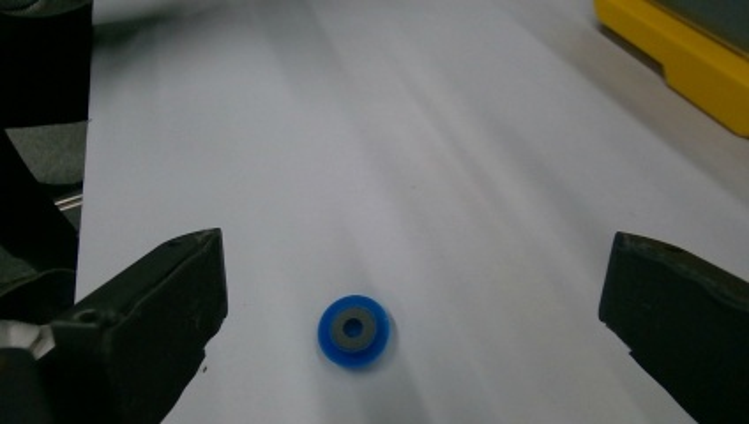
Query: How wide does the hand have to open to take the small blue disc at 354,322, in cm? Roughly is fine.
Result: That'd be about 3 cm.
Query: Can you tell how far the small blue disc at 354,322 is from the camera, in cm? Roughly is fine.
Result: 16 cm or so.
